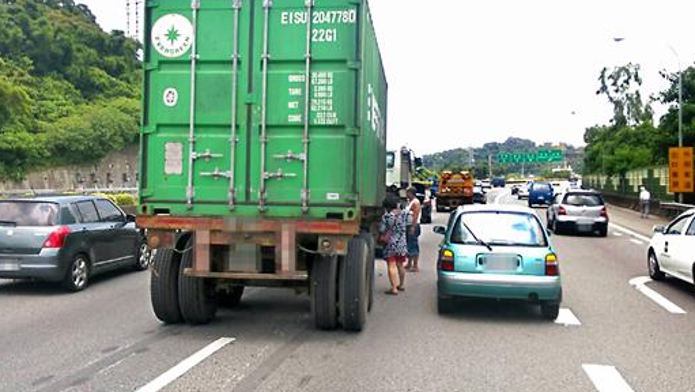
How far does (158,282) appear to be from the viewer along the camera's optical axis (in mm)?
6994

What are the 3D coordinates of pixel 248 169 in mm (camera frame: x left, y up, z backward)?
(1009, 270, -6364)

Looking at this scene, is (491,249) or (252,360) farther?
(491,249)

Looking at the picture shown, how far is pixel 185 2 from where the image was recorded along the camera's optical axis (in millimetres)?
6440

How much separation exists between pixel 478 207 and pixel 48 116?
5.47 metres

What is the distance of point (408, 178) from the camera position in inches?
932

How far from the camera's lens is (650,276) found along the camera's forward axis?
11656 millimetres

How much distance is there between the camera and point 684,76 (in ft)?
109

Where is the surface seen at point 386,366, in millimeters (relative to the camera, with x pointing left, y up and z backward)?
(-345, -1502, -5599)

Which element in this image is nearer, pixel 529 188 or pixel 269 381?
pixel 269 381

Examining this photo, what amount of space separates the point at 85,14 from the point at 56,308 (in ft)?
257

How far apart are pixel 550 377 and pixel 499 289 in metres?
2.19

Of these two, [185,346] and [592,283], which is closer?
[185,346]

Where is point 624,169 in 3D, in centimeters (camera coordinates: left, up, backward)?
(-2106, 203, -4858)

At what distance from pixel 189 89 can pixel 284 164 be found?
4.16 ft

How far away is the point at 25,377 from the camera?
5123 millimetres

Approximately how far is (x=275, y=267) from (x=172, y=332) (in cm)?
147

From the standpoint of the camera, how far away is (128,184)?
5910 cm

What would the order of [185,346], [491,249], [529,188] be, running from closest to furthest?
1. [185,346]
2. [491,249]
3. [529,188]

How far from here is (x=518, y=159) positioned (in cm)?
7975

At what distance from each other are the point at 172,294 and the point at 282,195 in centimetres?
184

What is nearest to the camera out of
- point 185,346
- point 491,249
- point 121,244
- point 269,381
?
point 269,381

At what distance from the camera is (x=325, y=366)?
5581 mm
